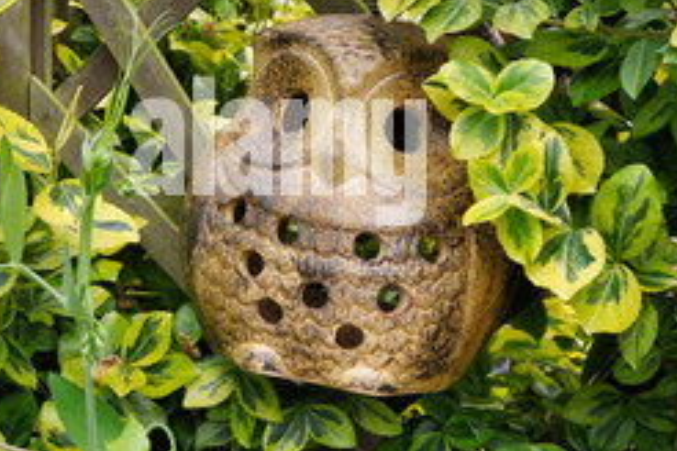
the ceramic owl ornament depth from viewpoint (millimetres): 963
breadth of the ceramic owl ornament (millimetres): 161
